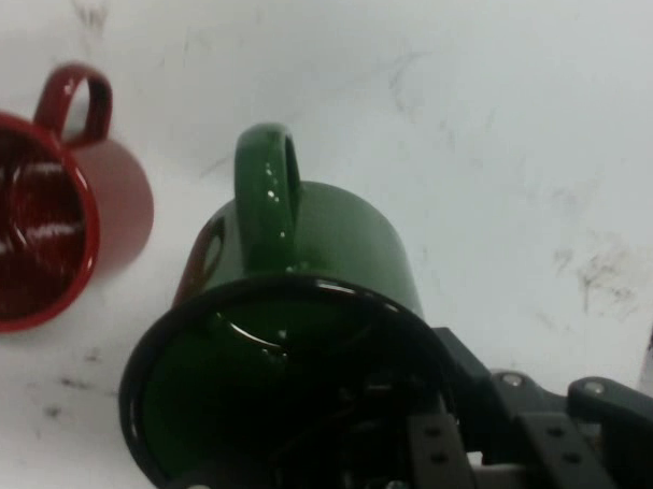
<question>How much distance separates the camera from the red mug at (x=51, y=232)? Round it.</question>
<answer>Roughly 0.39 m.</answer>
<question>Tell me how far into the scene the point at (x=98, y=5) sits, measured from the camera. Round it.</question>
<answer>Roughly 0.37 m.</answer>
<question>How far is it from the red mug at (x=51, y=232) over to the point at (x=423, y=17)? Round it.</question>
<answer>Roughly 0.25 m.</answer>
